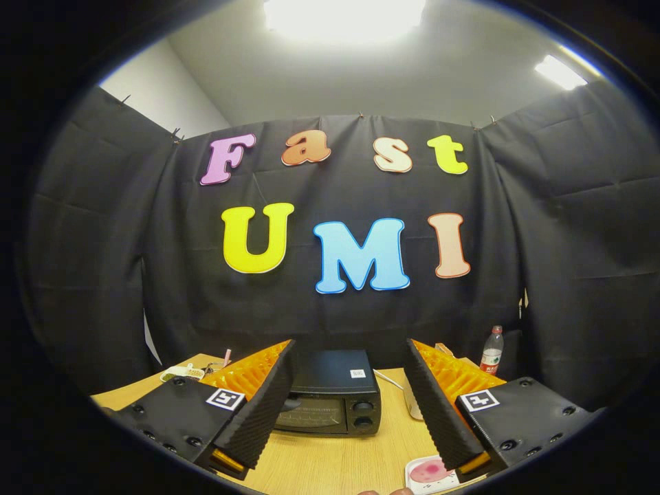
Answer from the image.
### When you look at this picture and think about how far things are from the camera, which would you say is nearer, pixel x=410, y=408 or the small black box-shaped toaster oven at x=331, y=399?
small black box-shaped toaster oven at x=331, y=399

